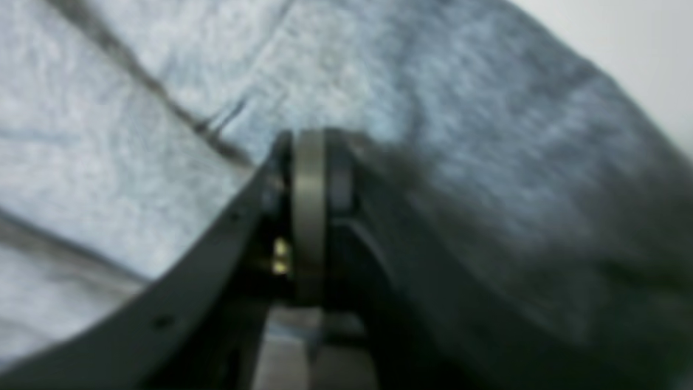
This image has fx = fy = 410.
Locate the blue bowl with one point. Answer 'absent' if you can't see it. absent
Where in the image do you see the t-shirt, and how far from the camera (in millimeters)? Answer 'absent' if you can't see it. column 435, row 100, 115 millimeters
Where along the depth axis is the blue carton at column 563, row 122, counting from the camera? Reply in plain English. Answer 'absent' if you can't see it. absent
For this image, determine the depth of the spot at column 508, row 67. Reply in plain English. I'd estimate 117 millimeters.
